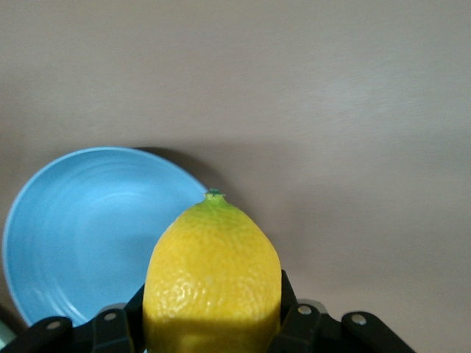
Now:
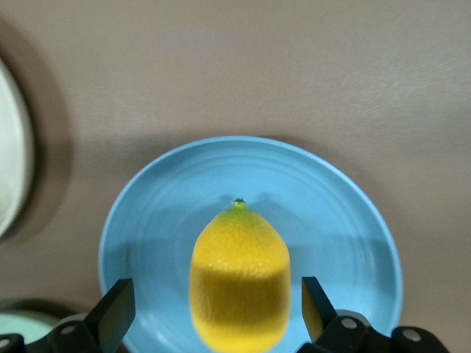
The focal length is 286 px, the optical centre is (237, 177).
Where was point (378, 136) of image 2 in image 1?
[231, 150]
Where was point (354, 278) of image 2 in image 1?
hidden
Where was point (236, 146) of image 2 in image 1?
[117, 154]
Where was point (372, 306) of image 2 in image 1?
hidden
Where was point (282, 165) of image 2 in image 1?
[153, 170]
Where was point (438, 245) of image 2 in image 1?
[280, 238]
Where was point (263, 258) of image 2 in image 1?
moved
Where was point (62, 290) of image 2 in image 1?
out of view
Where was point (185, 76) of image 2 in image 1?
[83, 96]
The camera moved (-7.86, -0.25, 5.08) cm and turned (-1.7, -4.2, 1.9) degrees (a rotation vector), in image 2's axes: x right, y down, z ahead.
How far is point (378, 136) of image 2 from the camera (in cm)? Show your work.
Match in image 1: (231, 150)
Lens distortion: small
With the camera's turn undone = (231, 150) rotated by (1.7, 4.2, -1.9) degrees = (251, 141)
Parallax in x = 251 − 378 = -127 px
Pixels from centre = 251 − 237 = 14 px
Depth = (focal length × move right − pixels from centre × move ahead) ÷ parallax = (286 × (-7.86) − 14 × 5.08) ÷ (-127) = (-2247.96 − 71.12) ÷ (-127) = -2319.08 ÷ (-127) = 18.3 cm
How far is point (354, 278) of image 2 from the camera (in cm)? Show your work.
Match in image 1: hidden, so can't triangulate
Depth ≈ 18.6 cm
